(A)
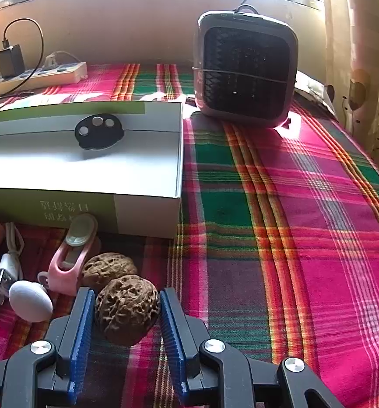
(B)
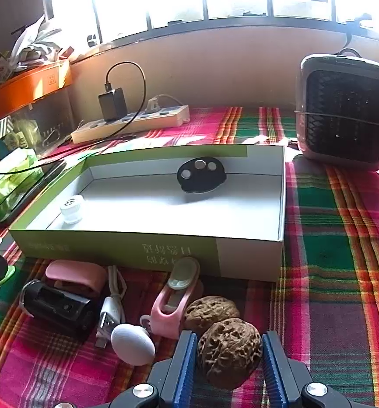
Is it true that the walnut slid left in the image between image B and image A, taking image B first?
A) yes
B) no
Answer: A)
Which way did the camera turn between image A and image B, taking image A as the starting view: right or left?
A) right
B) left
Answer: B)
